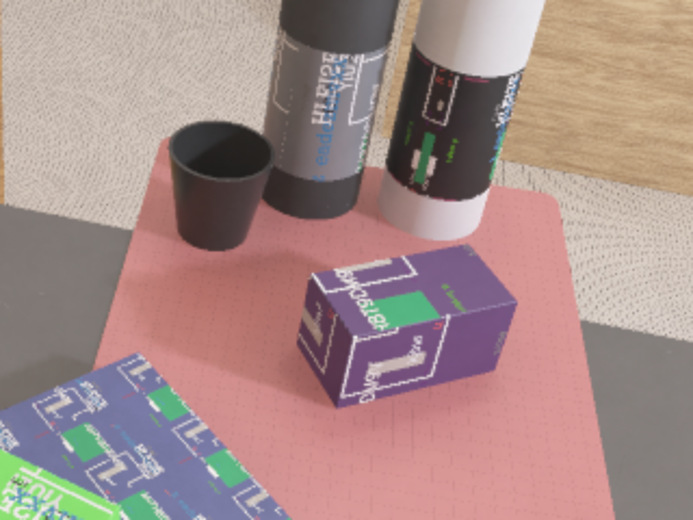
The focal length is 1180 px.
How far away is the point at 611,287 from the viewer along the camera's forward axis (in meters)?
2.339

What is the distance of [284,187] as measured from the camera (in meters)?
0.951

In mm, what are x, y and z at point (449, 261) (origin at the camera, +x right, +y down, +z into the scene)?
(72, 1, 842)

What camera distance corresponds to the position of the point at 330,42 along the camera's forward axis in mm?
863

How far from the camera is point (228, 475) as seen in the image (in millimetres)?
711

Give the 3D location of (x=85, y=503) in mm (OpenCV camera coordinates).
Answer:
(-113, 105, 506)

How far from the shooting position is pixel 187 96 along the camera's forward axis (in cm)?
262.8

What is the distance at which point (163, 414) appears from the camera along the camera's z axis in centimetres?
73.9

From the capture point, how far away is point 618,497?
2.594 ft

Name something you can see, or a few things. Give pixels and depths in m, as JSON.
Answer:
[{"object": "cup", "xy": [217, 202], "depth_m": 0.873}, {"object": "bottle", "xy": [336, 29], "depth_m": 0.856}, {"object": "box", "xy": [403, 323], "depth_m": 0.782}]

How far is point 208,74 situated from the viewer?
271.4cm
